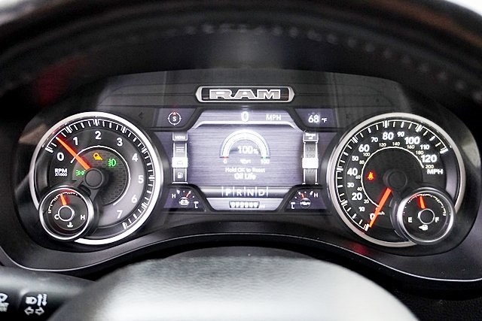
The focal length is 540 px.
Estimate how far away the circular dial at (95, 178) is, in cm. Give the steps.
Edge pixels: (27, 176), (163, 176)
Actual size ≈ 11.8 cm
Size in the image = 163 − 27 = 136 px
Depth = focal length × actual size / size in the image = 540 × 11.8 / 136 = 46.9 cm
